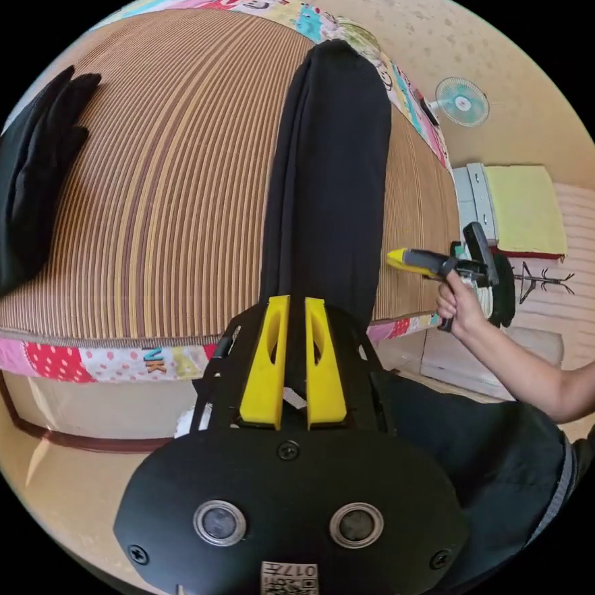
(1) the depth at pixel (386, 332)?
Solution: 358 millimetres
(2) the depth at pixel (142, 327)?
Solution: 145 millimetres
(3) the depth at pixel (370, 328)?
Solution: 317 millimetres
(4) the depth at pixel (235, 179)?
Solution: 184 millimetres
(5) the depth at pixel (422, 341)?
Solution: 1907 millimetres
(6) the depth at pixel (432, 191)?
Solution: 515 millimetres
